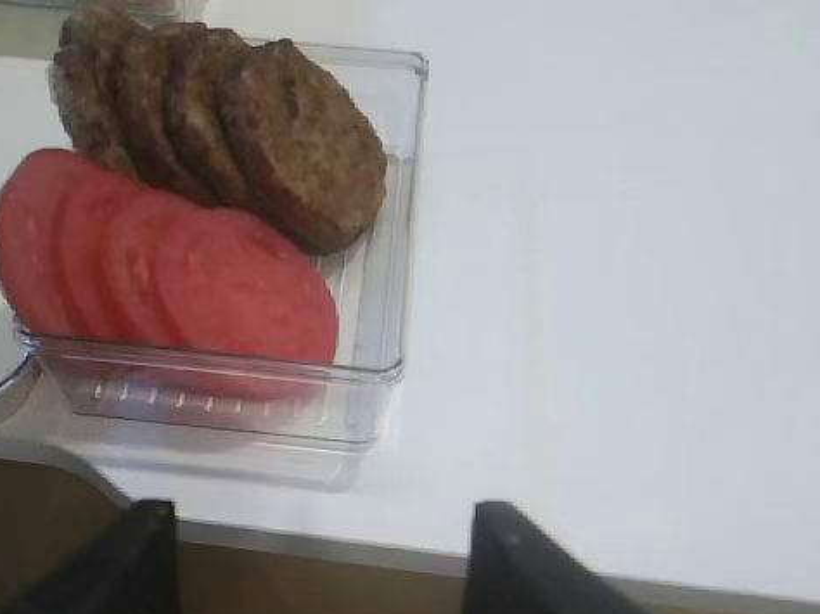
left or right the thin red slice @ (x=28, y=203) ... left
